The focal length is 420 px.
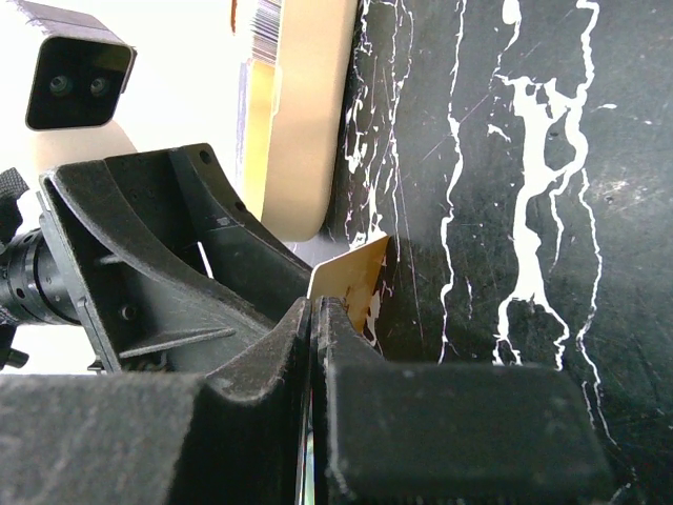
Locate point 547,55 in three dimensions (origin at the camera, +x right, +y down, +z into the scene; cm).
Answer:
(5.5, -5.3, 10.8)

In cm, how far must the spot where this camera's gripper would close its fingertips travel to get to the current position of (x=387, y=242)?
5.5

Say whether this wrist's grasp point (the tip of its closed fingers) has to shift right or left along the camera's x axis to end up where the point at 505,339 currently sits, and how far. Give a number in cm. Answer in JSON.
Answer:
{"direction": "right", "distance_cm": 5.7}

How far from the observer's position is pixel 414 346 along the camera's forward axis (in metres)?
0.17

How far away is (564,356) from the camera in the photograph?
100 mm

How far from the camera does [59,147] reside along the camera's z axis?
0.18 metres

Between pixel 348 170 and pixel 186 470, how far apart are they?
0.21 meters

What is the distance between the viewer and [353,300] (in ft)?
0.61

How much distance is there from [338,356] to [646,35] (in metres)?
0.09

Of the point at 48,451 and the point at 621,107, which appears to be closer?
the point at 48,451

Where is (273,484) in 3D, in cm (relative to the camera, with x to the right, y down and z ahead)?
(-1.0, 3.7, 6.7)

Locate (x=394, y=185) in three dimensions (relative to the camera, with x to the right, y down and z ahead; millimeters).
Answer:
(26, -31, 184)

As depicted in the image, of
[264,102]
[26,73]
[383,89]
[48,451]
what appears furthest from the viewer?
[264,102]

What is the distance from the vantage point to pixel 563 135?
0.10m

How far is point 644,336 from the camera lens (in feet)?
0.27

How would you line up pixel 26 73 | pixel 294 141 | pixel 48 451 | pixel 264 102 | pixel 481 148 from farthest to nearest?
pixel 264 102, pixel 294 141, pixel 26 73, pixel 481 148, pixel 48 451

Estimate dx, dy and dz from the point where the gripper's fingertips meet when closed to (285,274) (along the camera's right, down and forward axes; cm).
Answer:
(-1.6, -0.9, 4.1)

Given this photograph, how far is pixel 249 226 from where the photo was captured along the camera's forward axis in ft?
0.66

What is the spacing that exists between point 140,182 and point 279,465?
6.23 inches

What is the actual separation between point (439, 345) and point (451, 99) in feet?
0.29

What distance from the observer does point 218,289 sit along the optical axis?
15.9 centimetres

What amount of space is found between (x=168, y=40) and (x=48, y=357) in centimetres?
59.8

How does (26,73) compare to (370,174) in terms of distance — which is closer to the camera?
(26,73)

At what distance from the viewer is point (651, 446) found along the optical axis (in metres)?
0.08

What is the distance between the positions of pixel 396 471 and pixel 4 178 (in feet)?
0.78

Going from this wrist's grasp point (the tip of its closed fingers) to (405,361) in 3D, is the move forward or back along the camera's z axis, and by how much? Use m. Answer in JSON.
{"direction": "forward", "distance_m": 0.021}

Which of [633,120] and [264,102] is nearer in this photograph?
[633,120]
